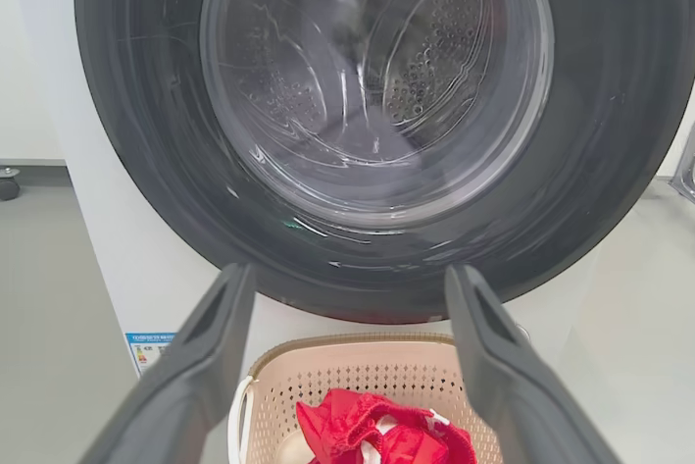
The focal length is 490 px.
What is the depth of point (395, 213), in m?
0.488
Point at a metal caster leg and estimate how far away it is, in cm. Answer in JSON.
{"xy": [683, 184], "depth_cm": 113.3}
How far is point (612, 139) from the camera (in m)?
0.358
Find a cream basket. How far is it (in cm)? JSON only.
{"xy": [400, 366], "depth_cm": 57.8}
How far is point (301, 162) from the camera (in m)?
0.500
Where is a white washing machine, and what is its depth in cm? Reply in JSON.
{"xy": [365, 47], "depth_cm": 45.7}
